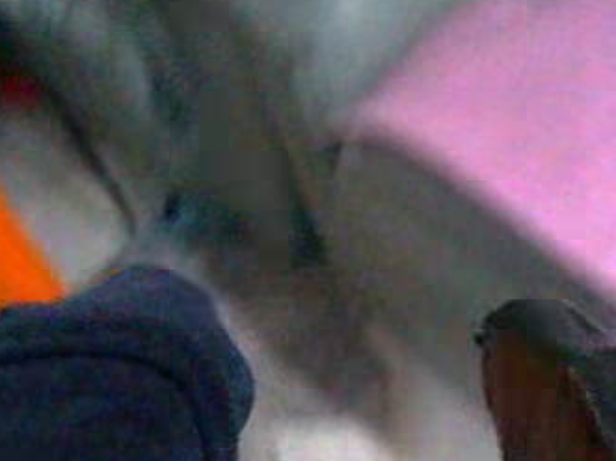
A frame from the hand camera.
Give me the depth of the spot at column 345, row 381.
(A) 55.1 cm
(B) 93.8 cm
B

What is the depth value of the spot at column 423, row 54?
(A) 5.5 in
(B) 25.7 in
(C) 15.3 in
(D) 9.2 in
B

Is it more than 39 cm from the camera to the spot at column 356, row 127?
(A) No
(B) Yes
B

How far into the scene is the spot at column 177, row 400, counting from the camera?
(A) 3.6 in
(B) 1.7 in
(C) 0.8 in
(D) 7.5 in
A

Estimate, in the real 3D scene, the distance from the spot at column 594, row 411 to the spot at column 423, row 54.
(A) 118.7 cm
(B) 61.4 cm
B

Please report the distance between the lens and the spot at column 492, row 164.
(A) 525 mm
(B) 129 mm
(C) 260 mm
A

